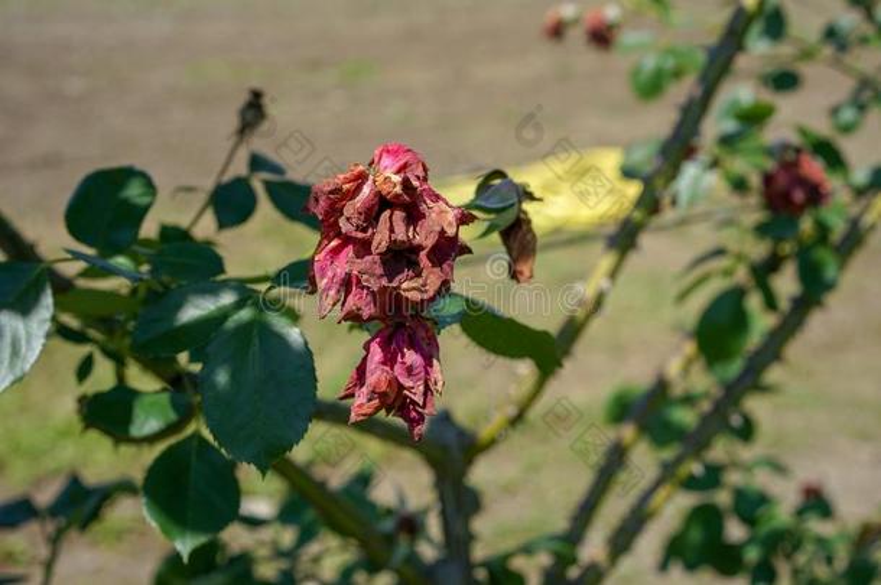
The branch at x=637, y=428 has a width of 1 cm.
The real width of the wilted rose at x=387, y=275 is roughly 5 cm.
In terms of distance to the camera, between the blurred red flower bud at x=796, y=184 and the green leaf at x=257, y=387 the larger belongs to the blurred red flower bud.
From the viewpoint of this photo, the wilted rose at x=387, y=275 is 57 cm away.
